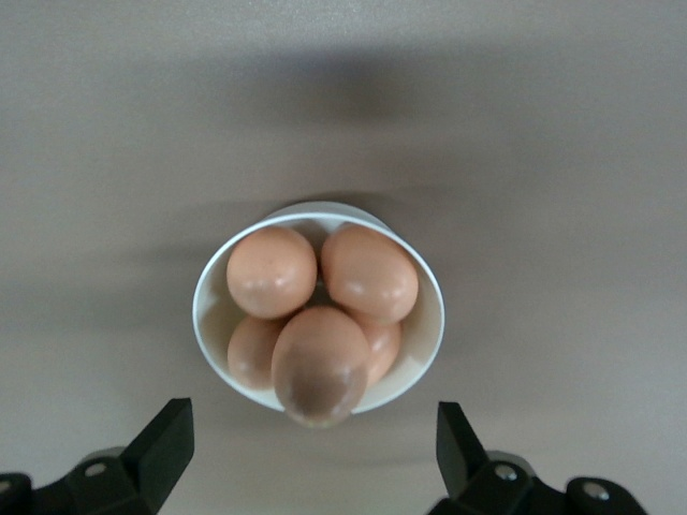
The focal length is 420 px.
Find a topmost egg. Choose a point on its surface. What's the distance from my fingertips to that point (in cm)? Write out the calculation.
Where the fingertips would meet: at (318, 410), depth ≈ 16.4 cm
Topmost egg: at (318, 364), depth ≈ 18.0 cm
Forward = object depth - fingertip depth = 18.0 - 16.4 = 1.6 cm
Right of the fingertips ≈ -0.1 cm
Down from the fingertips ≈ -1.4 cm
Straight-line distance = √(forward² + right² + down²) = √(1.6² + (-0.1)² + (-1.4)²) = 2.1 cm
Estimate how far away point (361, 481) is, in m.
0.33
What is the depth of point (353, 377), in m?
0.18
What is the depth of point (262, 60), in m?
0.19
